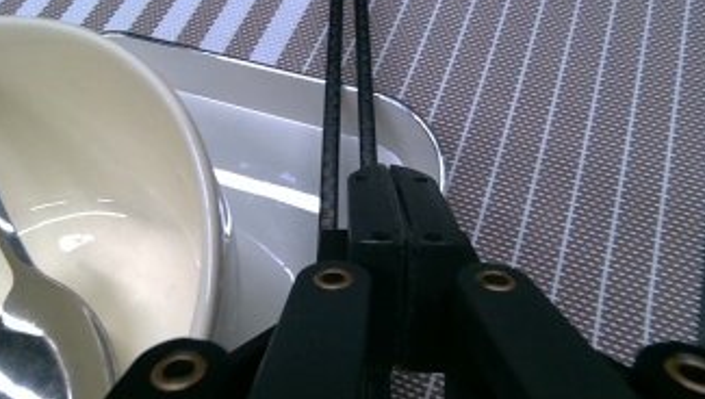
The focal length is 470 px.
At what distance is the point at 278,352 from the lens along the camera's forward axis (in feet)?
0.188

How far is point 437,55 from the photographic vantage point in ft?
0.575

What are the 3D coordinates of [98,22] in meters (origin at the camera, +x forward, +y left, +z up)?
(0.196, 0.108, 0.075)

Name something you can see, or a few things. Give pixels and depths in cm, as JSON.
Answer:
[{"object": "small tray", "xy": [274, 146], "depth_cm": 16.1}, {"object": "bowl", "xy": [53, 191], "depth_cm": 13.7}]

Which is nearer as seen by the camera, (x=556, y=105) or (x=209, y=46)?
(x=556, y=105)

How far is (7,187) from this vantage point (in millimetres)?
133

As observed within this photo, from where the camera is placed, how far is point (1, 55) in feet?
0.348

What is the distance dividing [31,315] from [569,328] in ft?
0.380

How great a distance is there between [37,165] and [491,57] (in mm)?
152

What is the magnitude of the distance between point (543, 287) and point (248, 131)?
108 mm

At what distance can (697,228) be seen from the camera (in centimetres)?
14.2

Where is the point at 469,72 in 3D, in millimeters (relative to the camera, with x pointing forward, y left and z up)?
(171, -43, 46)

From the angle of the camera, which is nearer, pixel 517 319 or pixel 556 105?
pixel 517 319

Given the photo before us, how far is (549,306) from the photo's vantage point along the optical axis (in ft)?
0.218

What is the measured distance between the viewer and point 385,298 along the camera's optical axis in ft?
0.264

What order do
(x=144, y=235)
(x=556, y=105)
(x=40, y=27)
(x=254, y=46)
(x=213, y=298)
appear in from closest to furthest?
(x=213, y=298) < (x=40, y=27) < (x=144, y=235) < (x=556, y=105) < (x=254, y=46)

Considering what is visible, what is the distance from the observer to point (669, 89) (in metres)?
0.162

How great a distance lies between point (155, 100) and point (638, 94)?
0.155 meters
